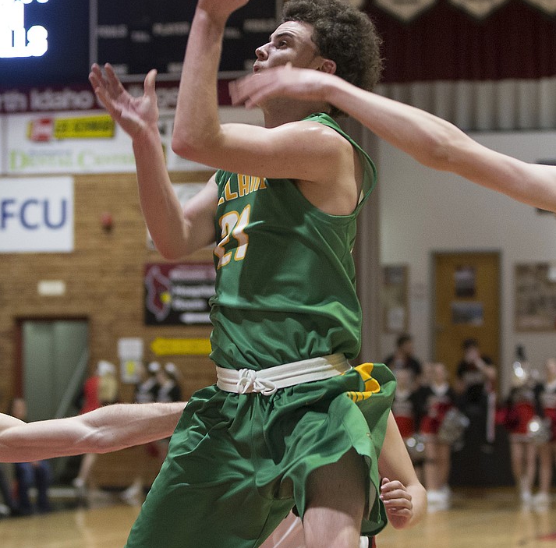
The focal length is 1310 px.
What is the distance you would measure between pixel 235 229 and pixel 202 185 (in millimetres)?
11645

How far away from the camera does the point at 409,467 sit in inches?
135

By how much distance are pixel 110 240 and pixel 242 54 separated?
3.02m

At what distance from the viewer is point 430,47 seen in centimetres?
1426

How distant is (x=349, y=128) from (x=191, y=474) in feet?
35.9

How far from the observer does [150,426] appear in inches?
138

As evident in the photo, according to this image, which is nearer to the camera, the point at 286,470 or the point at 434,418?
the point at 286,470

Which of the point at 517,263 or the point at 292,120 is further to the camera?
the point at 517,263

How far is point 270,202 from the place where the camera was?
3082 mm

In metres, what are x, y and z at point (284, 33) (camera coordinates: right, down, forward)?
(0.02, -0.59, 3.24)

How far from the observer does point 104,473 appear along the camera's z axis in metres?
15.8

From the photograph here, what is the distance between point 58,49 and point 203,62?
11.1 metres

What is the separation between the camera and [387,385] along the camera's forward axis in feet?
10.4

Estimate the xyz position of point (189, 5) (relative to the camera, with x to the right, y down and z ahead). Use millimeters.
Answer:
(-918, -2792, 13724)

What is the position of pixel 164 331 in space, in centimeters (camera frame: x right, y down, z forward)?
(-133, 68, 1548)

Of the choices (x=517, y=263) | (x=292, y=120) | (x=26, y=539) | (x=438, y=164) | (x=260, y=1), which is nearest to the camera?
(x=438, y=164)

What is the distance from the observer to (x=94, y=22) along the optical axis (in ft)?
45.4

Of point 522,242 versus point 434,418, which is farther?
point 522,242

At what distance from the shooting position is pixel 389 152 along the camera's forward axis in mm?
18640

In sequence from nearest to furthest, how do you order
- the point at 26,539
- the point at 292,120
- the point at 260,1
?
the point at 292,120
the point at 26,539
the point at 260,1

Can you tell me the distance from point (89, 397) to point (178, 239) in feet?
39.7

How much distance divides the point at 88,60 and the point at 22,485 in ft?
14.7

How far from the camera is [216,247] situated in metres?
3.24
